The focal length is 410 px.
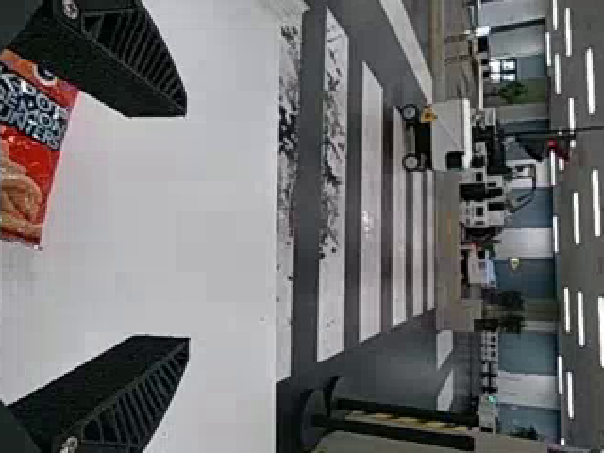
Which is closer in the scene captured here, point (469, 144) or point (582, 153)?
point (469, 144)

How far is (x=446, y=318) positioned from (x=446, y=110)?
3.393m

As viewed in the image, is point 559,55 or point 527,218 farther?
point 527,218

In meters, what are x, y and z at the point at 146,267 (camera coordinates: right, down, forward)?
(-0.142, 0.037, 0.392)

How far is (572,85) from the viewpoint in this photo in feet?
28.876

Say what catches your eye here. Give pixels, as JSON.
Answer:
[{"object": "orange-red bag", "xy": [29, 150]}]

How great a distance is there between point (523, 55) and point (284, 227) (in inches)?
543.36

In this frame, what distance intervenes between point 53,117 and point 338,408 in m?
2.614

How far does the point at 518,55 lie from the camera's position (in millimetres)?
12577

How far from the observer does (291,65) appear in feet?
7.274

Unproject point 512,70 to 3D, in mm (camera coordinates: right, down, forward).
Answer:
(6833, -5068, 12647)

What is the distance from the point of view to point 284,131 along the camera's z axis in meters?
2.135

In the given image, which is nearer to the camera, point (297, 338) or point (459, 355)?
point (297, 338)

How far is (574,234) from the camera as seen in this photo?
9.254m

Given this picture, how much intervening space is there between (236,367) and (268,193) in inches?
9.07

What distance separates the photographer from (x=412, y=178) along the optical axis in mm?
4839

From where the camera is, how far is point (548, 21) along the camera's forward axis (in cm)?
1199.7

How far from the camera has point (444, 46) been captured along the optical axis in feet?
21.703
